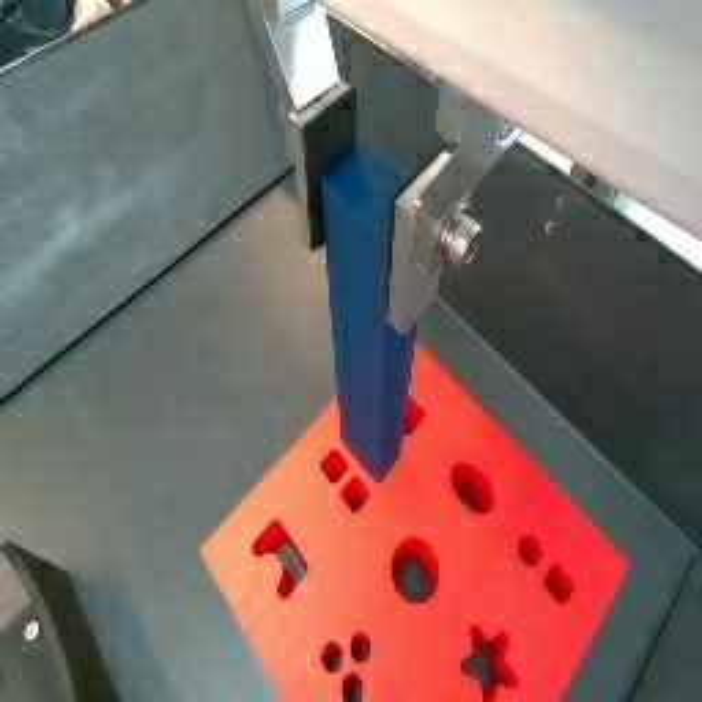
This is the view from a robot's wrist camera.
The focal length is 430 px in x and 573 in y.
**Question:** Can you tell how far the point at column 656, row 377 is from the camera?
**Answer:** approx. 0.336m

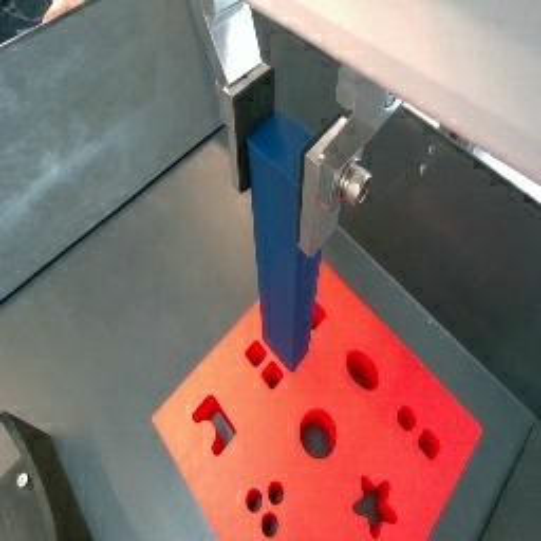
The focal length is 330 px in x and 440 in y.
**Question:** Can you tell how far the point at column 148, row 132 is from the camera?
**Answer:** approx. 0.519m

